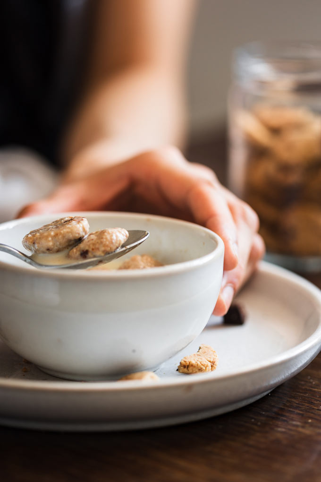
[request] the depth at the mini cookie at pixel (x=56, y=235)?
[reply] About 14.7 in
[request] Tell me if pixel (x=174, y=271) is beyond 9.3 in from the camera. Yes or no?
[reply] Yes
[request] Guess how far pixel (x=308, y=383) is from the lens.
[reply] About 14.9 in
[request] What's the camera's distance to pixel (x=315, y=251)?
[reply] About 21.4 in
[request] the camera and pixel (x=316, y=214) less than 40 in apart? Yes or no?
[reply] Yes
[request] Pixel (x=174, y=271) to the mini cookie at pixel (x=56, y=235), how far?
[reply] About 2.4 in
